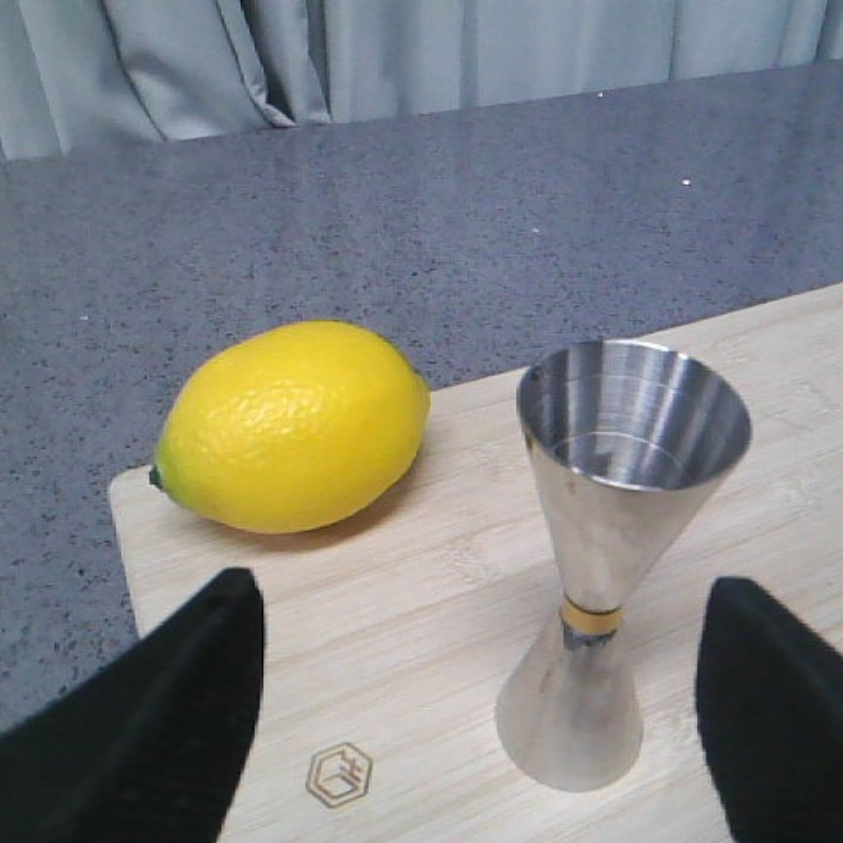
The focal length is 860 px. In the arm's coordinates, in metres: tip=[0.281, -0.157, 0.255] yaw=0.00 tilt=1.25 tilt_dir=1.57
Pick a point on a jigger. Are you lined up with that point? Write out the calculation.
Jigger: at (617, 545)
Spot straight below the gripper: below the image
Error right in the image ≈ 0.029 m
Error up in the image ≈ 0.045 m
Image right, in the arm's axes = (cos(yaw), sin(yaw)) = (cos(0.00), sin(0.00)) = (1.000, 0.000)
Image up, in the arm's axes = (-sin(yaw), cos(yaw)) = (0.000, 1.000)
Move = error right × image right + error up × image up = 0.029 × (1.000, 0.000) + 0.045 × (0.000, 1.000) = (0.029, 0.045) m
Goal = tip + move = (0.281, -0.157) + (0.029, 0.045) = (0.310, -0.112) m
Distance to move = √(0.029² + 0.045²) = 0.054 m
Lined up (within 0.02 m)? 0.054 ≥ 0.02, so no
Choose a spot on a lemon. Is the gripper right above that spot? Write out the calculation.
Lemon: at (292, 425)
Spot straight below the gripper: below the image
Error right in the image ≈ -0.053 m
Error up in the image ≈ 0.123 m
Image right, in the arm's axes = (cos(yaw), sin(yaw)) = (cos(0.00), sin(0.00)) = (1.000, 0.000)
Image up, in the arm's axes = (-sin(yaw), cos(yaw)) = (0.000, 1.000)
Move = error right × image right + error up × image up = -0.053 × (1.000, 0.000) + 0.123 × (0.000, 1.000) = (-0.053, 0.123) m
Goal = tip + move = (0.281, -0.157) + (-0.053, 0.123) = (0.228, -0.034) m
Distance to move = √((-0.053)² + 0.123²) = 0.134 m
Lined up (within 0.02 m)? 0.134 ≥ 0.02, so no
